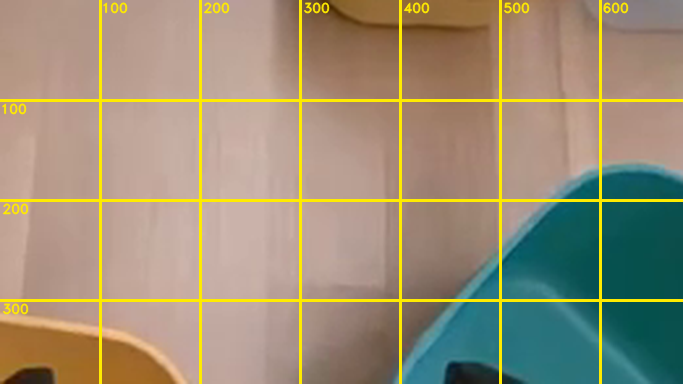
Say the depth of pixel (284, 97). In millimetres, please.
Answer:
Approximately 359 mm.
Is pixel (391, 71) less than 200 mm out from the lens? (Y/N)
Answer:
N
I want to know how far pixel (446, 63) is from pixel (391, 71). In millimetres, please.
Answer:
approx 25 mm
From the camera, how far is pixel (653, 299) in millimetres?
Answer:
It's about 337 mm away.
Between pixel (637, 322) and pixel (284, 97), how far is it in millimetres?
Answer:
Roughly 162 mm in a straight line.
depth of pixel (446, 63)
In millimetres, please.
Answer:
387 mm, roughly.
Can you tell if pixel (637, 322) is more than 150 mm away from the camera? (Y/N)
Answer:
Y
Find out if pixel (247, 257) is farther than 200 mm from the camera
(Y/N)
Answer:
Y
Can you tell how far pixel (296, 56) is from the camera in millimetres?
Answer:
It's about 367 mm away.
